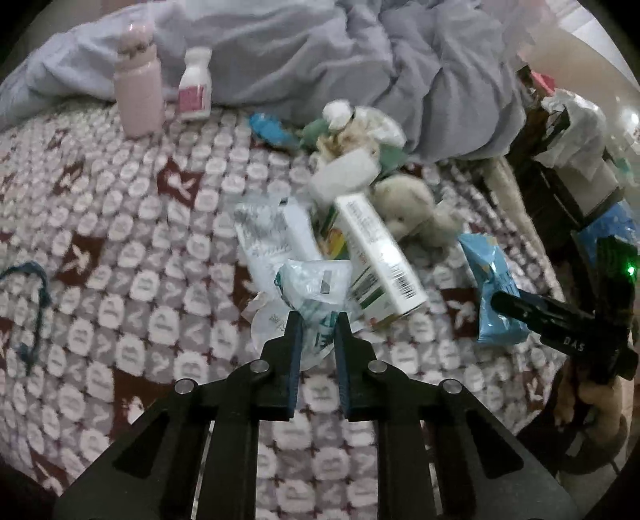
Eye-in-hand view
Q1. Which is the more faraway one, the pink bottle at (138, 92) or the white pill bottle at (196, 90)? Reply in plain English.
A1. It's the white pill bottle.

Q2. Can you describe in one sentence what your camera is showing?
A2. My black gripper is holding a crumpled plastic packet above a bed with a patterned sheet, where bottles, a box, packets and soft toys are scattered, while a person's hand holds another black gripper at the right.

Q3. Which has more distance from the camera: the grey duvet at (320, 52) or the patterned blanket at (120, 224)? Reply in plain English.
A3. I'd go with the grey duvet.

Q4. Find the depth of the blue packet at (494, 288). Reply in plain English.
A4. Looks like 0.180 m.

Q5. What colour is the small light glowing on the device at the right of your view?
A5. Bright green

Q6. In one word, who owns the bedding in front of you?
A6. Unknown

Q7. depth of the spot at (220, 119)
Reply in plain English.
A7. 0.296 m, roughly.

